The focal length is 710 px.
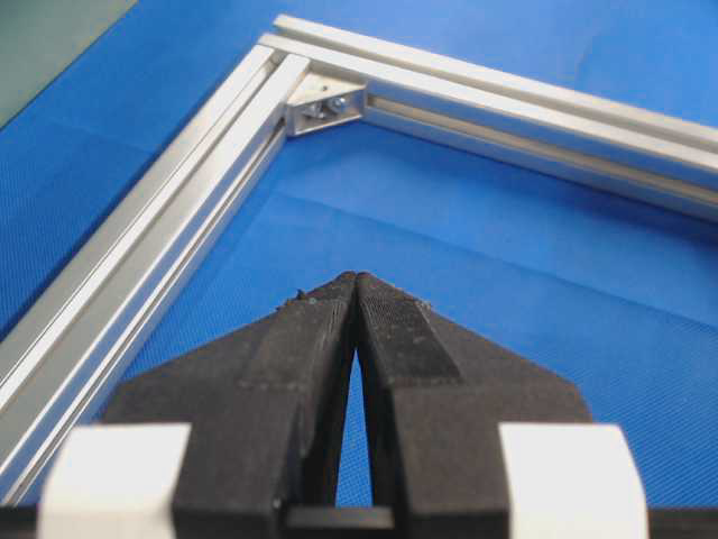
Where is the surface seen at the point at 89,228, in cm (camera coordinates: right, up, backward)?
(-10.2, 1.4, -28.2)

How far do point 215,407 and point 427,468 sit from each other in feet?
0.07

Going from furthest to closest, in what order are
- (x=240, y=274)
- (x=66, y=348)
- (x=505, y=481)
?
(x=240, y=274)
(x=66, y=348)
(x=505, y=481)

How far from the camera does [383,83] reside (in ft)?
1.01

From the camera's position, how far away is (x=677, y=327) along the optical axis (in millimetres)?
258

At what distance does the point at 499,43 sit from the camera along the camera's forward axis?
0.38m

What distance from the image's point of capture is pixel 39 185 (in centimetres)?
29.7

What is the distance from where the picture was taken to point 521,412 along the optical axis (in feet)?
0.23

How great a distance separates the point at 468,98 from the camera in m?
0.30

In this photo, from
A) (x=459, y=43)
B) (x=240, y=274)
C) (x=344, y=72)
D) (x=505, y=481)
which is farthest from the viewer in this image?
(x=459, y=43)

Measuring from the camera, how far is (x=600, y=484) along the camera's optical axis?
6.2 centimetres

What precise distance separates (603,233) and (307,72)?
0.475 feet

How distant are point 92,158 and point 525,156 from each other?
0.610ft

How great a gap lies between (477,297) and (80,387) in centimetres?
14.1

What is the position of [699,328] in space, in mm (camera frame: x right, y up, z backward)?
(128, -23, -258)

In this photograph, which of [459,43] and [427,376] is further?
[459,43]

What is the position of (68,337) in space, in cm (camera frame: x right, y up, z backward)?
(-8.9, -2.3, -22.9)

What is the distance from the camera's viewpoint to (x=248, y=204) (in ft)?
0.96

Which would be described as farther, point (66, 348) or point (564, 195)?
point (564, 195)

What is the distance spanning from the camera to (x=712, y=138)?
0.28 m

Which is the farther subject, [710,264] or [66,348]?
[710,264]

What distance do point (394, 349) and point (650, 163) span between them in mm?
227
